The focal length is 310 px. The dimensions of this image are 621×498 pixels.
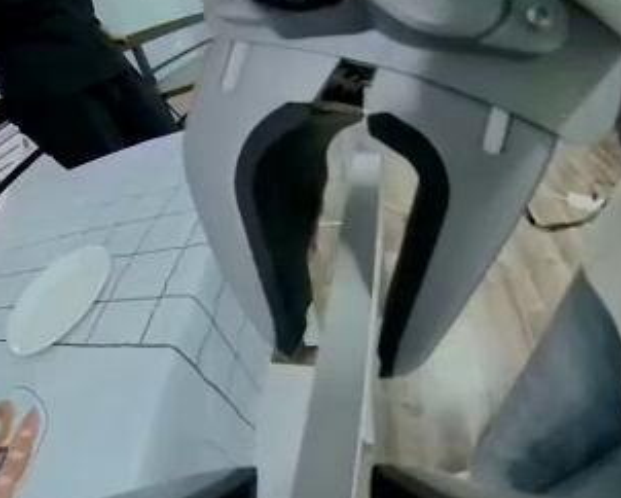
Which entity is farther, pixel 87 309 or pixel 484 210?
pixel 87 309

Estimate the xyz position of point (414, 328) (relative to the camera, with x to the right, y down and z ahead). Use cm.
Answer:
(3.9, 2.9, 11.0)

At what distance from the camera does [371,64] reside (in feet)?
0.299

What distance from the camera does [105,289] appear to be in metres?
0.283

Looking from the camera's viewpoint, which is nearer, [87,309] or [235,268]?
[235,268]

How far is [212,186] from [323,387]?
8.2 cm

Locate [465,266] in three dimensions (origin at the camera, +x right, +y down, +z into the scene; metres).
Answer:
(0.054, 0.005, 0.101)

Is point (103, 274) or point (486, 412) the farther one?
point (486, 412)

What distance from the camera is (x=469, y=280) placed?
0.335 feet

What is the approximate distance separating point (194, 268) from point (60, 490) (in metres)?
0.213

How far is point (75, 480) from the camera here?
0.471 ft

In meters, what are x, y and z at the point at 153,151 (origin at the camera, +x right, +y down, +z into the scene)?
(-0.296, -0.195, 0.559)

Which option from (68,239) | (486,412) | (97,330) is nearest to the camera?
(97,330)

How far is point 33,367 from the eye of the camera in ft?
0.737

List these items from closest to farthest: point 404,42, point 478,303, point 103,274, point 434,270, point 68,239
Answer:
point 404,42 → point 434,270 → point 103,274 → point 68,239 → point 478,303

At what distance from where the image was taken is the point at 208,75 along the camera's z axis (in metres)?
0.106

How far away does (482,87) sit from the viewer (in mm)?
82

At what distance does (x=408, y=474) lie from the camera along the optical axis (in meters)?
0.062

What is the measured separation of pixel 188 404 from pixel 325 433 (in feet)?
0.621

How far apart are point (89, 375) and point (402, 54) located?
28.8 centimetres

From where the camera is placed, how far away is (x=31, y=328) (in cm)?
25.8

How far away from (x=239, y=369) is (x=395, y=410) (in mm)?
660
